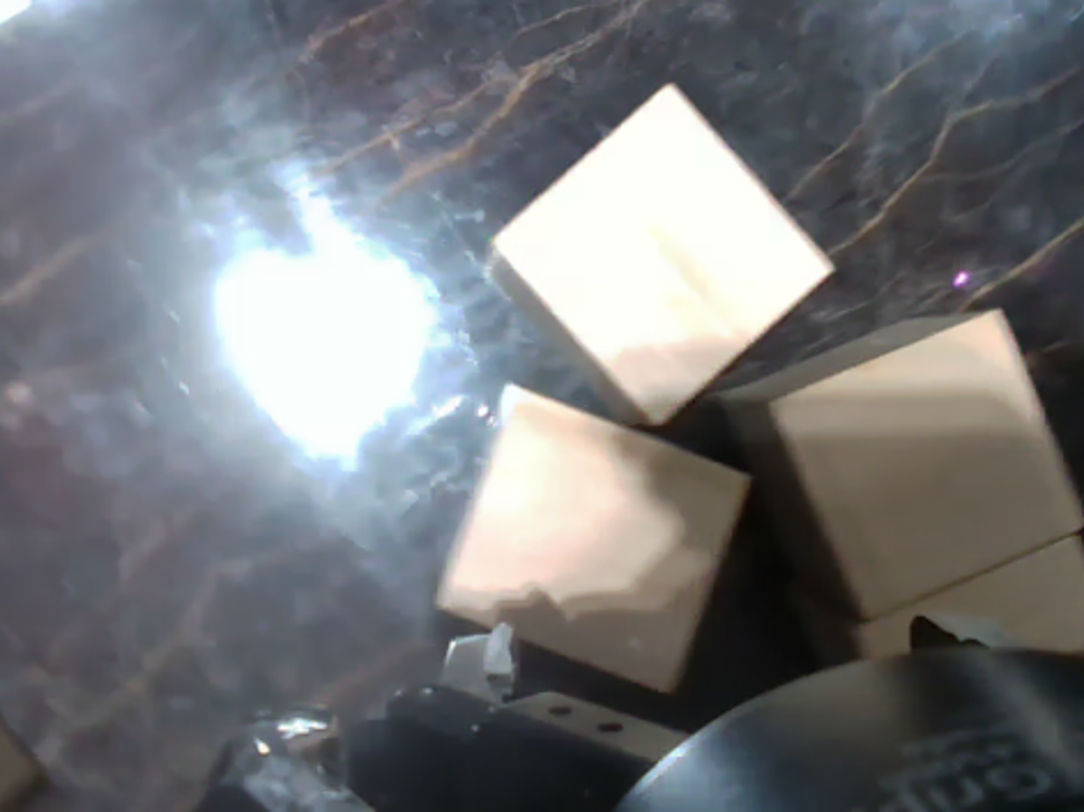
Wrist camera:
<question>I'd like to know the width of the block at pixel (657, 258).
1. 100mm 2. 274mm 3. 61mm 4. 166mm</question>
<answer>3. 61mm</answer>
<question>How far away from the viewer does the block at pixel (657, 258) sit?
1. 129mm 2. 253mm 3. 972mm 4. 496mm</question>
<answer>2. 253mm</answer>
